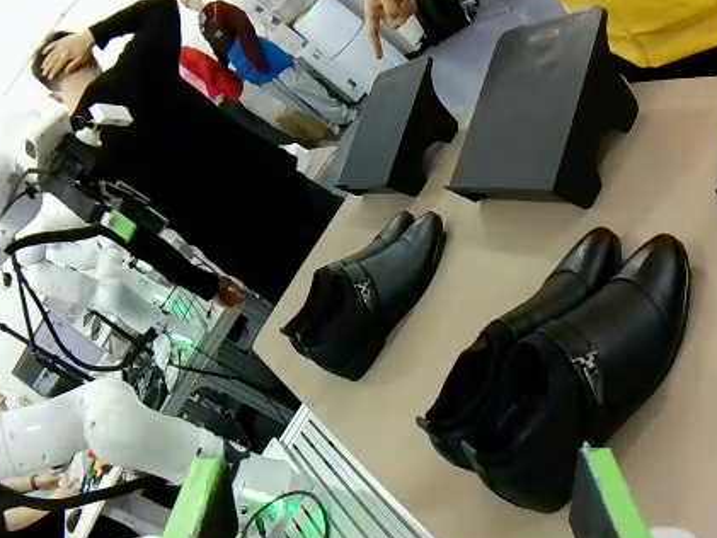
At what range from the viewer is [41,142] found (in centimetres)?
71.3

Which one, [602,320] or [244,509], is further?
[244,509]

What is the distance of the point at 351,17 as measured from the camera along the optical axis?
3883 mm

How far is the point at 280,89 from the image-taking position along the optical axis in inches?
177.56

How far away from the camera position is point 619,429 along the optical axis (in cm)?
47.7

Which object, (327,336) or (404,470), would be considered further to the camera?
(327,336)

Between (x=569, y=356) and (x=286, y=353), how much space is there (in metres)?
0.698

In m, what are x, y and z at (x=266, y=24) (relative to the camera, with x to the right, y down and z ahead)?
(-0.730, -1.922, 4.576)

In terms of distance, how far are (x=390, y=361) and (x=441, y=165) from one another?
0.382m

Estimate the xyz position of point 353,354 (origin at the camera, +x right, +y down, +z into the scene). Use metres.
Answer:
(-0.007, 0.115, 0.823)

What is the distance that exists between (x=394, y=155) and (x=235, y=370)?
135.4cm

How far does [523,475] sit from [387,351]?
0.399 metres

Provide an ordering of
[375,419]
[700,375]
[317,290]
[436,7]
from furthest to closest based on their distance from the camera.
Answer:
1. [436,7]
2. [317,290]
3. [375,419]
4. [700,375]

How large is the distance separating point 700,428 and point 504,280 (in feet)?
1.104

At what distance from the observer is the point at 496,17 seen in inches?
148.88

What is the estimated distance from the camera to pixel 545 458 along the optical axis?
44.7 cm

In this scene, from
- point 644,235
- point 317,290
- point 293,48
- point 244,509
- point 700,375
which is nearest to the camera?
point 700,375

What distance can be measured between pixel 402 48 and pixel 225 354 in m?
2.887

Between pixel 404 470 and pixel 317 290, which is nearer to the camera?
pixel 404 470

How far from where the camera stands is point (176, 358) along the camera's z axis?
6.666ft

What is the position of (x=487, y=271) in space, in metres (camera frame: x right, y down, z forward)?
(0.160, 0.003, 0.756)

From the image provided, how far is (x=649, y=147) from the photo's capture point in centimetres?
63.7

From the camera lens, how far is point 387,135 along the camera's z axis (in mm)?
1056
